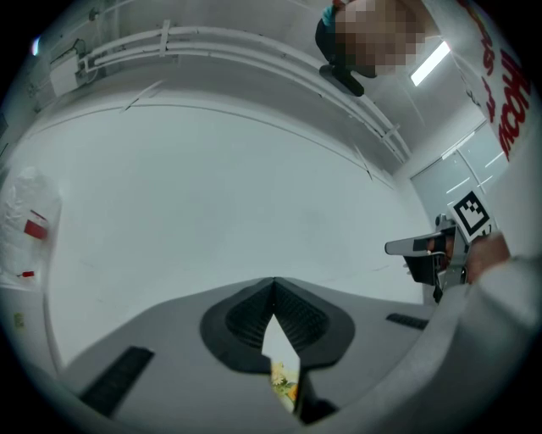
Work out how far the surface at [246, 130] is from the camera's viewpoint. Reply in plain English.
From the viewpoint of this photo, the surface at [246, 130] is 62.9 cm away.
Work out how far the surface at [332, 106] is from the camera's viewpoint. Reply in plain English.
From the viewpoint of this photo, the surface at [332, 106] is 140.4 cm away.
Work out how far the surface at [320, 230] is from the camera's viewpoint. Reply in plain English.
From the viewpoint of this photo, the surface at [320, 230] is 55.3 cm away.
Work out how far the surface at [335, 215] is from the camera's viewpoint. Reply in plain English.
From the viewpoint of this photo, the surface at [335, 215] is 63.3 cm away.
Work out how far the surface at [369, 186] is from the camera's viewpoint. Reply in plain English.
From the viewpoint of this photo, the surface at [369, 186] is 99.6 cm away.
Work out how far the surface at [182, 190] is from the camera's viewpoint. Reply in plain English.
From the viewpoint of this photo, the surface at [182, 190] is 38.8 cm away.
